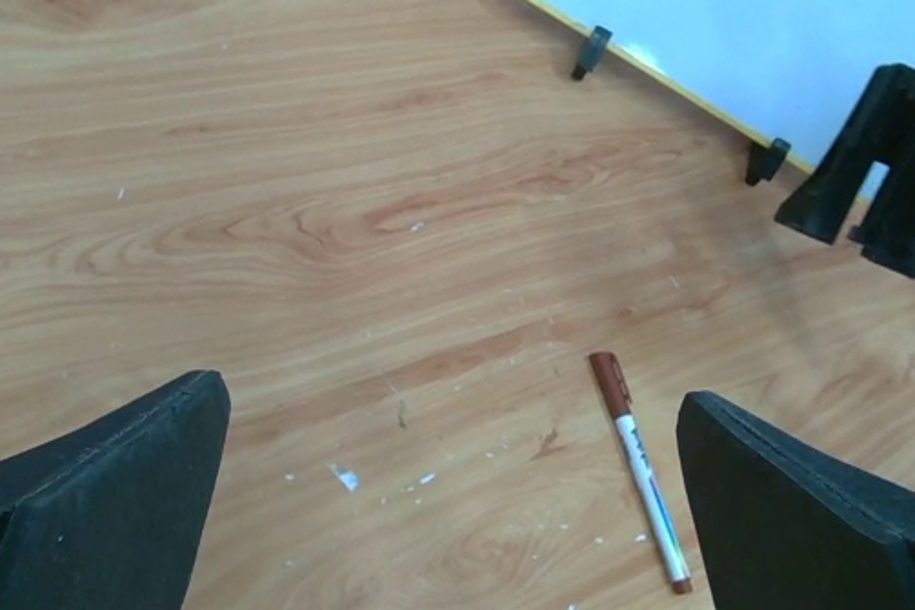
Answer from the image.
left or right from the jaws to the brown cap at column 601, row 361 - right
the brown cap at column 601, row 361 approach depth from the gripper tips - 19.1 centimetres
